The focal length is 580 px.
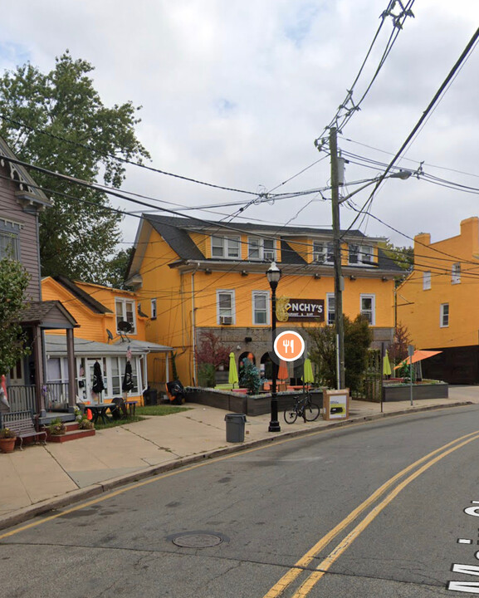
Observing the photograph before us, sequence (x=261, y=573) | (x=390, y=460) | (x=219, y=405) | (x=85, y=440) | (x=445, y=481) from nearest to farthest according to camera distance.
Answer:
(x=261, y=573) → (x=445, y=481) → (x=390, y=460) → (x=85, y=440) → (x=219, y=405)

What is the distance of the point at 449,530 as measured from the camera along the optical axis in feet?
22.9

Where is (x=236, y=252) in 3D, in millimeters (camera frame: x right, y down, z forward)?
(-190, -2690, 33000)

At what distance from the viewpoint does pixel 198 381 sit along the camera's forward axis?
1201 inches

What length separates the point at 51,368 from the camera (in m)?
23.6

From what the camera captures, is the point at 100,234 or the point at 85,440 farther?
the point at 100,234

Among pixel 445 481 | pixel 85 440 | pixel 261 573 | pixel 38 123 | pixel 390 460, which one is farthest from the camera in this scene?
pixel 38 123

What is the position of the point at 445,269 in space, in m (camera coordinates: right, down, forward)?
(15.35, -2.20, 42.91)

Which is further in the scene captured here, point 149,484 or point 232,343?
point 232,343

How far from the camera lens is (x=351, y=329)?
80.3ft

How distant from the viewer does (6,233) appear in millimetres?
17688

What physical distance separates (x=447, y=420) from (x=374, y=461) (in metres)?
9.33

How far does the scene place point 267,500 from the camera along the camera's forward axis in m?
9.01

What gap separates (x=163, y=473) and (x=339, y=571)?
712cm

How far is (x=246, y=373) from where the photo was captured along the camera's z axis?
25453 mm

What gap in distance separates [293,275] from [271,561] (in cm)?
2838

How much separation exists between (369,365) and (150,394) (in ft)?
35.0

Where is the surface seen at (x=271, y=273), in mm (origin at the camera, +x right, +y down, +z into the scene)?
(980, -786, 17875)

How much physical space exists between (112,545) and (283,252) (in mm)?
29195

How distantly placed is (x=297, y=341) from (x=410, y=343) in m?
18.8

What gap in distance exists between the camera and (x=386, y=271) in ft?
120

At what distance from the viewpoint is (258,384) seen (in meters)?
25.2
